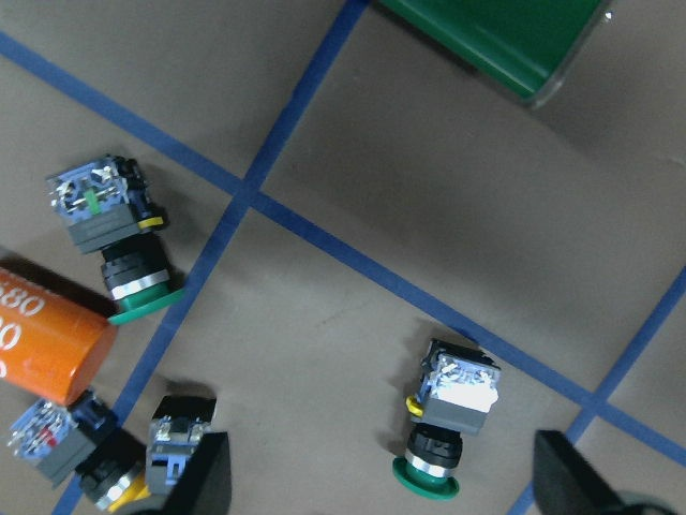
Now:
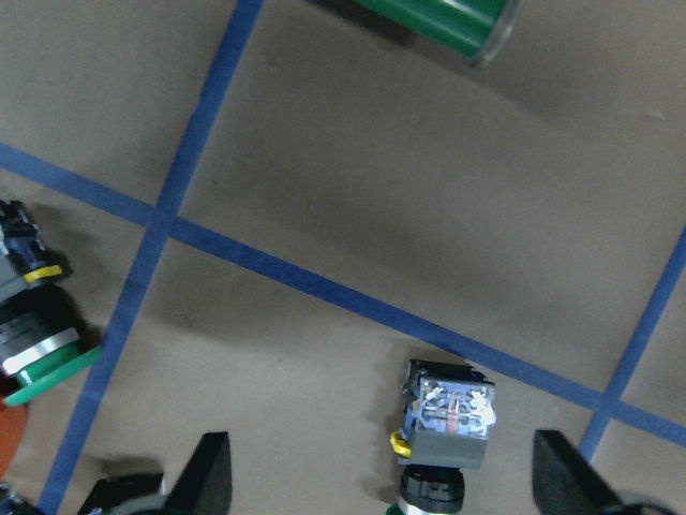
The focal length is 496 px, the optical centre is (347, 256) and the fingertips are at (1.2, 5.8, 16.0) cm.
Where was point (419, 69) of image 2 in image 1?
[480, 96]
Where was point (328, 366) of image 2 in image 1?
[363, 333]
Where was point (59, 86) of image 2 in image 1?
[180, 69]
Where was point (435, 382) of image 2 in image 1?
[451, 359]
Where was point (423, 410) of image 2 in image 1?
[438, 380]
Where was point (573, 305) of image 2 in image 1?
[579, 314]
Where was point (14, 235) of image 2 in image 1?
[132, 188]
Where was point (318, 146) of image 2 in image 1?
[384, 148]
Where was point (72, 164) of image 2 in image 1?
[181, 135]
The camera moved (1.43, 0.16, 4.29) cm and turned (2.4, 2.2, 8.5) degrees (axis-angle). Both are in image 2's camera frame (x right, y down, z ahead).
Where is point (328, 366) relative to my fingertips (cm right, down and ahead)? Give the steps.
Match in image 1: (363, 333)
Lens distortion: small
Without the rotation = (363, 333) rotated by (-2.4, -2.2, -8.5) degrees = (357, 352)
Parallax in x = 357 - 328 = 29 px
Pixels from centre = 357 - 347 = 10 px
Depth = (focal length × move right - pixels from centre × move ahead) / parallax = (496 × 1.43 - 10 × 4.29) / 29 = (709.28 - 42.9) / 29 = 666.38 / 29 = 23.0 cm
Right of the camera = (x - centre x) × depth / focal length = (328 - 347) × 23.0 / 496 = -0.9 cm
Down from the camera = (y - centre y) × depth / focal length = (366 - 256) × 23.0 / 496 = 5.1 cm
Offset = (right, down, depth) - fingertips = (-0.9, 5.1, 23.0) - (1.2, 5.8, 16.0) = (-2.1, -0.7, 7.0) cm
Would the fingertips close on that exact spot? no
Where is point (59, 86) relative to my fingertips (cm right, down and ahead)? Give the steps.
Match in image 1: (180, 69)
Lens distortion: small
Without the rotation = (180, 69) rotated by (-2.4, -2.2, -8.5) degrees = (137, 118)
Parallax in x = 137 - 59 = 78 px
Pixels from centre = 137 - 347 = -210 px
Depth = (focal length × move right - pixels from centre × move ahead) / parallax = (496 × 1.43 - (-210) × 4.29) / 78 = (709.28 - (-900.9)) / 78 = 1610.18 / 78 = 20.6 cm
Right of the camera = (x - centre x) × depth / focal length = (59 - 347) × 20.6 / 496 = -12.0 cm
Down from the camera = (y - centre y) × depth / focal length = (86 - 256) × 20.6 / 496 = -7.1 cm
Offset = (right, down, depth) - fingertips = (-12.0, -7.1, 20.6) - (1.2, 5.8, 16.0) = (-13.2, -12.9, 4.6) cm
Would the fingertips close on that exact spot? no
